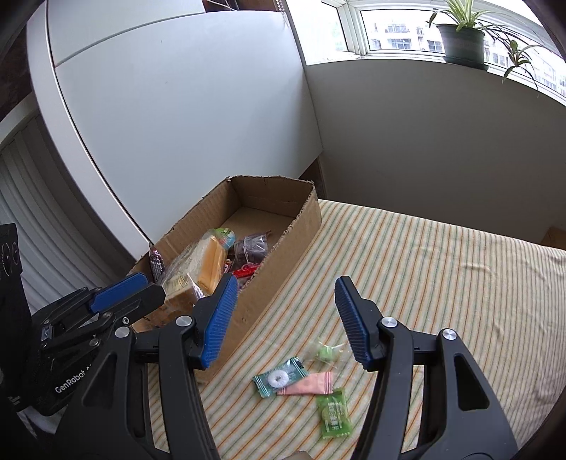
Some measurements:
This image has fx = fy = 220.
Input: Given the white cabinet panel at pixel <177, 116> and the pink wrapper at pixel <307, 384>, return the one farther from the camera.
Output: The white cabinet panel
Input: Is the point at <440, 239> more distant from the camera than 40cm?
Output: No
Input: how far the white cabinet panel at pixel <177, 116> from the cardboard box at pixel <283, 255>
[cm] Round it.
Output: Around 30cm
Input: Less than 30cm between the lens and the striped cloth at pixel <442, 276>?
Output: Yes
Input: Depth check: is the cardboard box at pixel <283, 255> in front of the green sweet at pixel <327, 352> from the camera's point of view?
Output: No
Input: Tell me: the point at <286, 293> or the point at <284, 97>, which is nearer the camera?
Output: The point at <286, 293>
